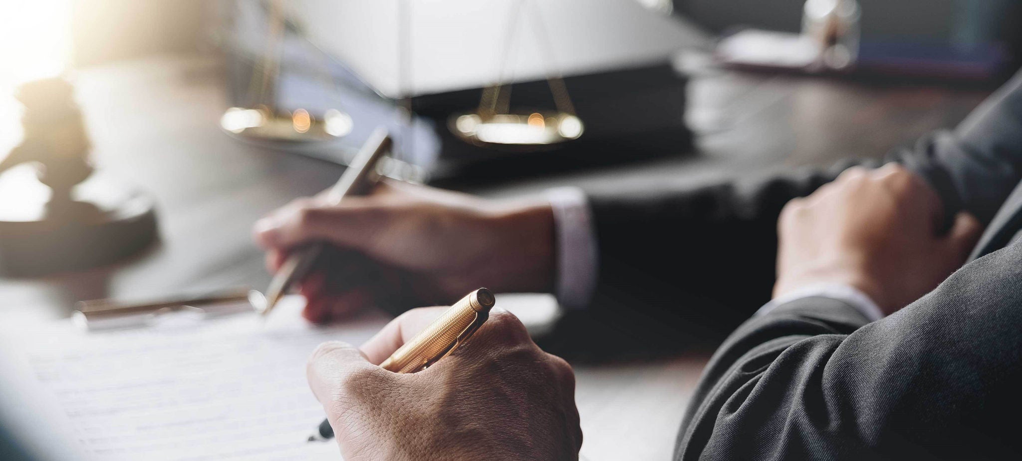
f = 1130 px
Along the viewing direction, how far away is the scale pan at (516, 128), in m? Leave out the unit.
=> 0.862
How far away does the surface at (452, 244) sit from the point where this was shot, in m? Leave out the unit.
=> 0.694
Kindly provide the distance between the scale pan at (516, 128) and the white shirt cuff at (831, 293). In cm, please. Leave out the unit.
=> 33.4
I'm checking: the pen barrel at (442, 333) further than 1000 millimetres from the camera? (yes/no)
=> No
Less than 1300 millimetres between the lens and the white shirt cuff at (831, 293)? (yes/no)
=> Yes
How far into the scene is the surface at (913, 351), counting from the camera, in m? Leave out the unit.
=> 0.458
